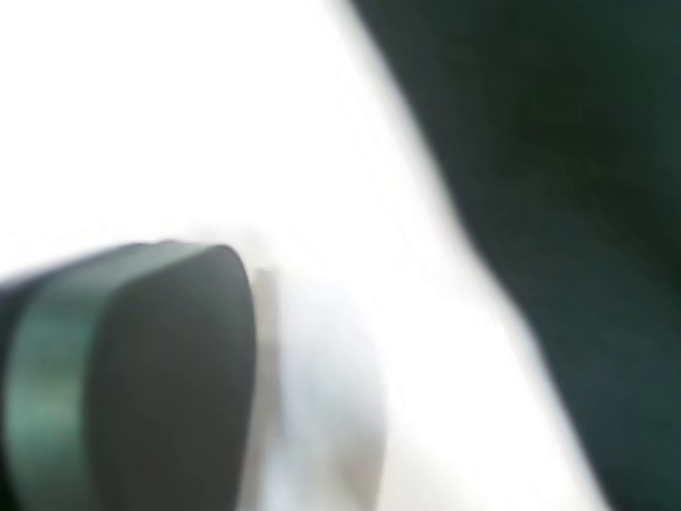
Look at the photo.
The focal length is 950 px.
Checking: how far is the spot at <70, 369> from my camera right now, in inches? Roughly 2.8 inches from the viewpoint.
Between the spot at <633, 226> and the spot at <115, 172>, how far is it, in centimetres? They're about 7.2 centimetres apart.
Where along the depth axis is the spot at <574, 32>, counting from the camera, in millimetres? Roughly 120 millimetres.
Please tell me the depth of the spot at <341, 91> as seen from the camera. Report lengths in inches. It's 5.2 inches away.
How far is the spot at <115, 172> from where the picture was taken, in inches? Maybe 5.6 inches.
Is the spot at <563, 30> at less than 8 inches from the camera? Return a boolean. true
